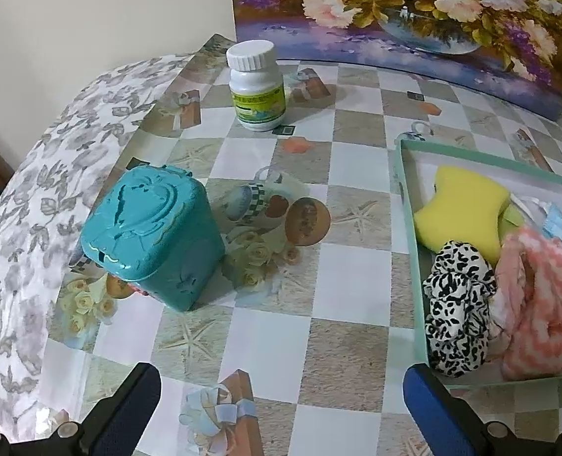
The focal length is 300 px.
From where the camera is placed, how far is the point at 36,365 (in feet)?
0.682

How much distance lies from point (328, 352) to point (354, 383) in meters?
0.030

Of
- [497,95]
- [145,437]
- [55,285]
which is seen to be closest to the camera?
[145,437]

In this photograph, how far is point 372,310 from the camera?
22.0cm

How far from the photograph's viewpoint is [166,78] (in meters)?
0.469

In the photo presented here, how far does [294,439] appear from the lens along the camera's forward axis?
0.554 ft

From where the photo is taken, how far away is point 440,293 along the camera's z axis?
0.573 ft

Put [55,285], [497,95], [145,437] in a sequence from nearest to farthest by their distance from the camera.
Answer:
[145,437], [55,285], [497,95]

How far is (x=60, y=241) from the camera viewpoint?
0.951 feet

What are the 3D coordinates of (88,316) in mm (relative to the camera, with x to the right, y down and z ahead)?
(-179, 75, 231)

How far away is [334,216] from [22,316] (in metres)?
0.356

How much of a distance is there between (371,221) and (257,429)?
0.197m

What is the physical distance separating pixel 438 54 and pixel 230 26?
37.6 cm

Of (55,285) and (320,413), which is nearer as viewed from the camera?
(320,413)

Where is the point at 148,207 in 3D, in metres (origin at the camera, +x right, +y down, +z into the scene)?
(-0.084, -0.016, 0.181)

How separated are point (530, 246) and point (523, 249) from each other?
19 mm

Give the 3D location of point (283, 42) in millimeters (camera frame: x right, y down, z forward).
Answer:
(4, -309, 433)

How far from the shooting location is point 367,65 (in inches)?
17.11

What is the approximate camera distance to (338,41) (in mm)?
414

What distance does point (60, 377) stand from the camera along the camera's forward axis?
7.83 inches

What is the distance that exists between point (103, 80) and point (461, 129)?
68.5 cm

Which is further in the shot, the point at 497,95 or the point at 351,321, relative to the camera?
the point at 497,95

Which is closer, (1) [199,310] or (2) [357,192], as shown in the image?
(1) [199,310]
